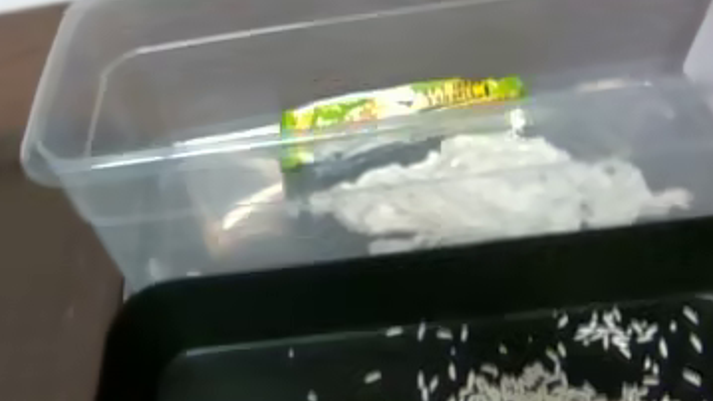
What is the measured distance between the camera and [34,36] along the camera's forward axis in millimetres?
488

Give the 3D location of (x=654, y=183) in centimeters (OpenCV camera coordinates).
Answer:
(12.0, -0.6, 27.1)

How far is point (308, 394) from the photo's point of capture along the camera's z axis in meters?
0.260

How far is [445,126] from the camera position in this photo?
0.224 metres

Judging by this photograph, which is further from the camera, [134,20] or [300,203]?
[134,20]

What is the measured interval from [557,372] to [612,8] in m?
0.193

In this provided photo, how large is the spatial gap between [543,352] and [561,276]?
0.105 feet

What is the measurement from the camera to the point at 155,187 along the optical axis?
0.234m

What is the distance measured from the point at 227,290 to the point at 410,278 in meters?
0.075

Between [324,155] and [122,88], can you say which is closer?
[324,155]

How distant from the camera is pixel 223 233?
10.06 inches

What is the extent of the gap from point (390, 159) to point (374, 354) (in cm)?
8.6

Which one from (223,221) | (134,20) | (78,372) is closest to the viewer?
(223,221)

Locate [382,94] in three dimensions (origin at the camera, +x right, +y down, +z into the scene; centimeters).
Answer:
(1.3, -5.7, 35.3)

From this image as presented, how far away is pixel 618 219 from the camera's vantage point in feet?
0.944

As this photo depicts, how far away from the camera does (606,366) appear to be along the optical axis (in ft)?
0.859

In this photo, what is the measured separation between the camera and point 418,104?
1.151 ft

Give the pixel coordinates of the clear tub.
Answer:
(118, 108)
